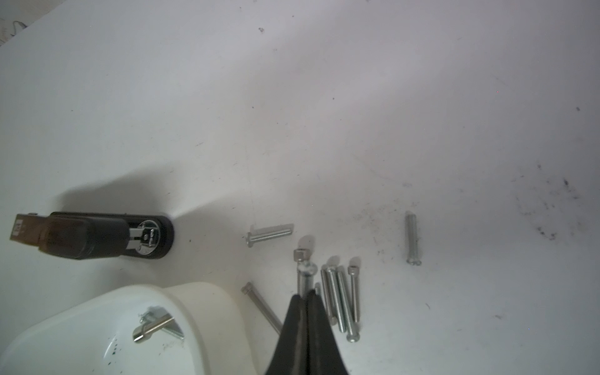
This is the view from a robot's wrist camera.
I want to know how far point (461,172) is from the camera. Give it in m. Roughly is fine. 0.15 m.
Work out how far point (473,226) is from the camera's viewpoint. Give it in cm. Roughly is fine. 15 cm.
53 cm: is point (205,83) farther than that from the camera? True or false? False.
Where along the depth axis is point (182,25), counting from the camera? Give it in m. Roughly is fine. 0.24 m.
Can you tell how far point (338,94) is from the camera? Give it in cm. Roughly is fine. 18 cm.
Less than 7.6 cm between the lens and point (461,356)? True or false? False.
